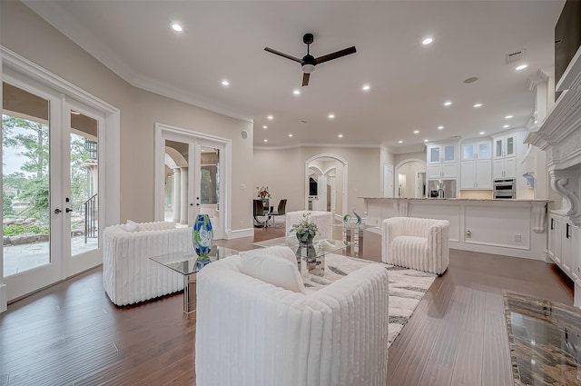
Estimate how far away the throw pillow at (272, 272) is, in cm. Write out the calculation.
Edge pixels: (239, 256), (300, 274)
True size ≈ 33.2 cm
Apparent size = √((300 - 239)² + (274 - 256)²) = 64 px
Focal length ≈ 240 px
Depth = focal length × true size / apparent size = 240 × 33.2 / 64 = 124.5 cm
